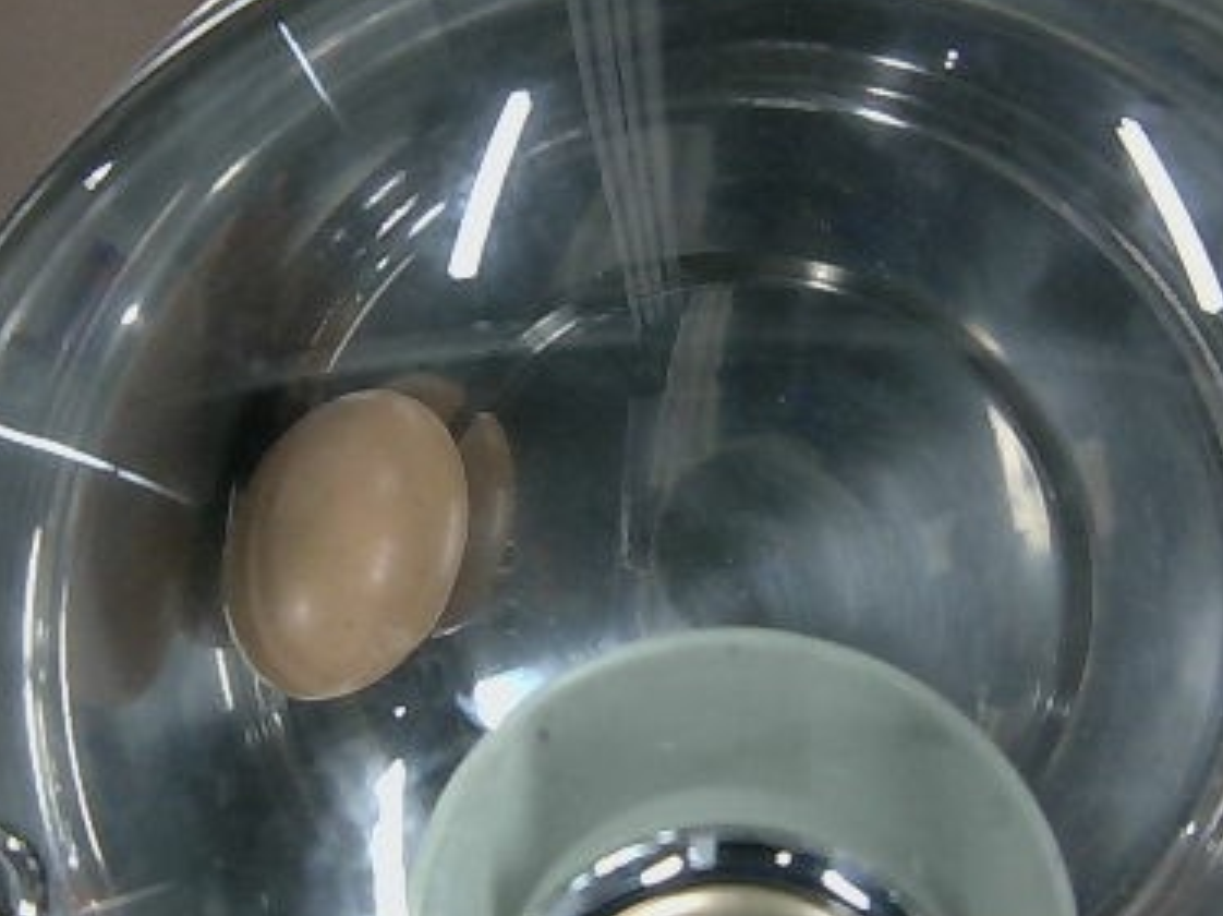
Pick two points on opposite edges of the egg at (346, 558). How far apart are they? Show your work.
Actual size ≈ 5.3 cm
Endpoints: (346, 397), (346, 691)
Size in the image = 691 - 397 = 294 px
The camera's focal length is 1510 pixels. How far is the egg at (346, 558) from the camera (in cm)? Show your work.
Distance = focal length * actual size / size in the image = 1510 * 5.3 / 294 = 27.2 cm
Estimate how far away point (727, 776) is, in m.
0.15
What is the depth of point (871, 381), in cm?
28.7
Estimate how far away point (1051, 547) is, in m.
0.29
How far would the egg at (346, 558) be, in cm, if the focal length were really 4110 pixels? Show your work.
Distance = focal length * actual size / size in the image = 4110 * 5.3 / 294 = 74.1 cm
